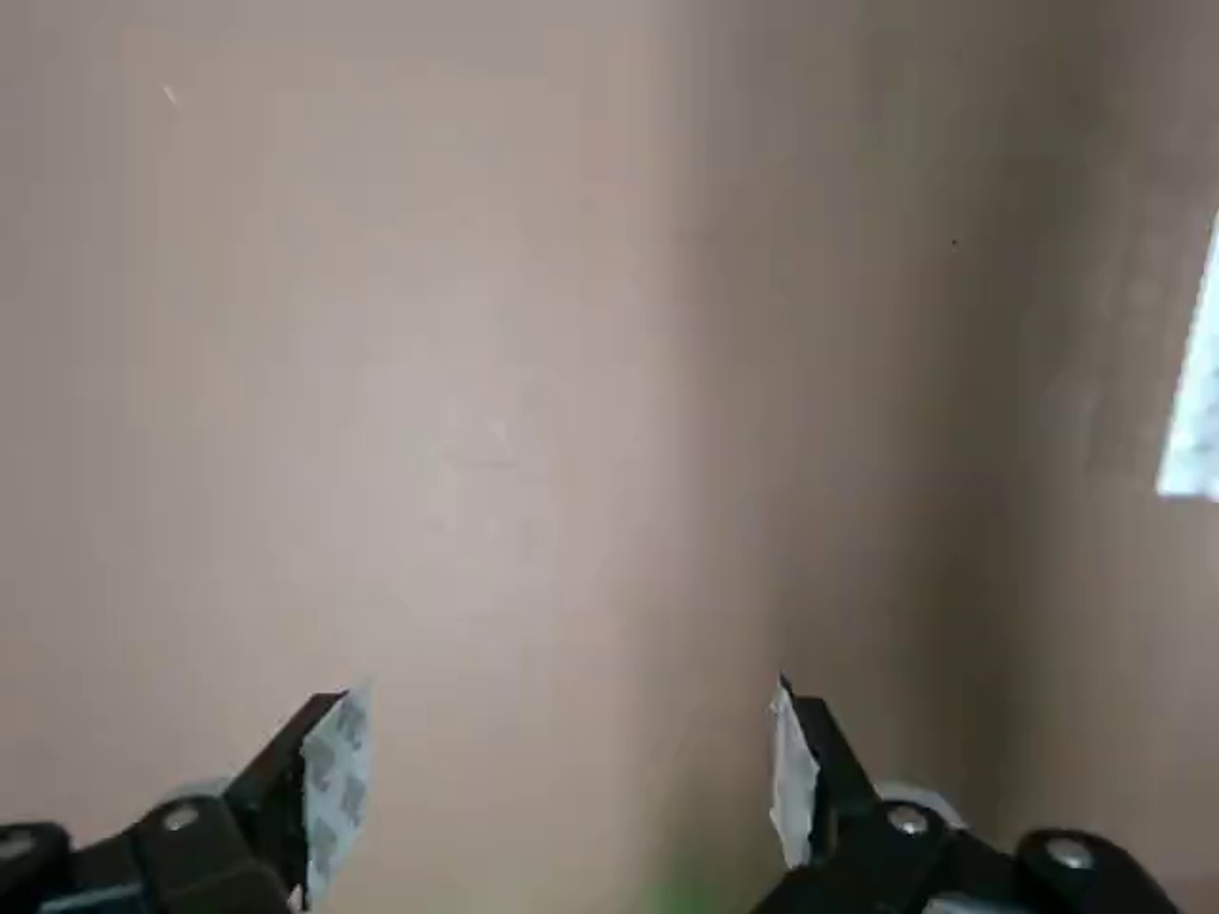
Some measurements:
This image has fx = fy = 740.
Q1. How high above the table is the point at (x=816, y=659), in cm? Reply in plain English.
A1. Its height is 0.0 centimeters.

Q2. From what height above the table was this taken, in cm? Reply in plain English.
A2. It's 54.2 centimeters up.

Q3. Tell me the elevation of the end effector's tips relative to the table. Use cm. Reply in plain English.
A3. I'd estimate 40.5 centimeters.

